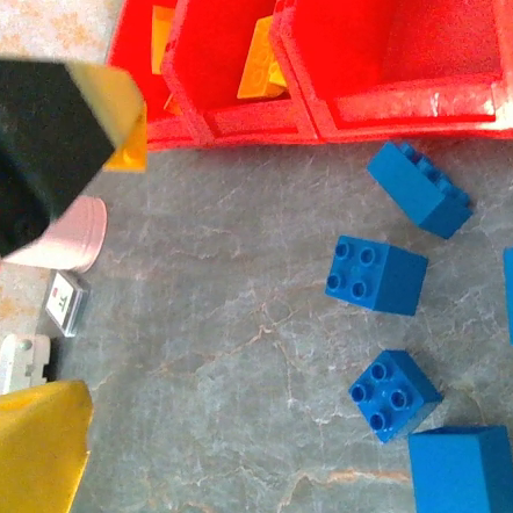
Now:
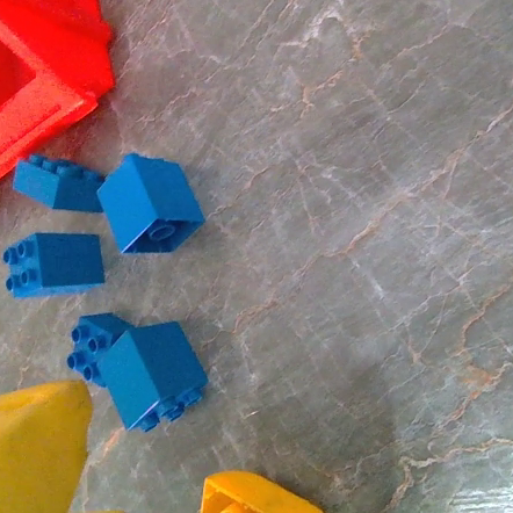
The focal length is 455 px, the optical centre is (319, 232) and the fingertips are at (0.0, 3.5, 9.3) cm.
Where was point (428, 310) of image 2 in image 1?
out of view
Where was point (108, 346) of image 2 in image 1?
[415, 409]
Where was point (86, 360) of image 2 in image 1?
[373, 397]
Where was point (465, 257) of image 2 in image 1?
out of view
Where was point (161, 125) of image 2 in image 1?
out of view
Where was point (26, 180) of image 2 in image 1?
[388, 169]
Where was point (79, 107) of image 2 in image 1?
out of view
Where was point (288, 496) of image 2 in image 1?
out of view
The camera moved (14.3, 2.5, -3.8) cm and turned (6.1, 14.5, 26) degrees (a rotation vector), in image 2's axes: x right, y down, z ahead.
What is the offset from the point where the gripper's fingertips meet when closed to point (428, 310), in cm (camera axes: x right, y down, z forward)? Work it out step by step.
Same point in image 1: out of view, so can't triangulate
Estimated depth ≈ 17.6 cm
Right of the camera = (x - centre x) × depth / focal length = (428 - 319) × 17.6 / 455 = 4.2 cm
Down from the camera = (y - centre y) × depth / focal length = (310 - 232) × 17.6 / 455 = 3.0 cm
From the fingertips = (right, down, depth) - fingertips = (4.2, 3.0, 17.6) - (0.0, 3.5, 9.3) = (4.2, -0.5, 8.3) cm
Between the fingers? no
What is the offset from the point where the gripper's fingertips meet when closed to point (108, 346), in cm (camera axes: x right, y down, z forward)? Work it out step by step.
Same point in image 1: (415, 409)
Lens distortion: small
Corrected for the turn = (415, 409) rotated by (-6.1, -14.5, -26) degrees = (382, 421)
Disparity in x = 382 - 108 = 274 px
Pixels from centre = 382 - 319 = 63 px
Depth = (focal length × move right - pixels from centre × move ahead) / disparity = (455 × 14.3 - 63 × (-3.8)) / 274 = (6506.5 - (-239.4)) / 274 = 6745.9 / 274 = 24.6 cm
Right of the camera = (x - centre x) × depth / focal length = (108 - 319) × 24.6 / 455 = -11.4 cm
Down from the camera = (y - centre y) × depth / focal length = (346 - 232) × 24.6 / 455 = 6.2 cm
From the fingertips = (right, down, depth) - fingertips = (-11.4, 6.2, 24.6) - (0.0, 3.5, 9.3) = (-11.4, 2.7, 15.3) cm
Between the fingers? no
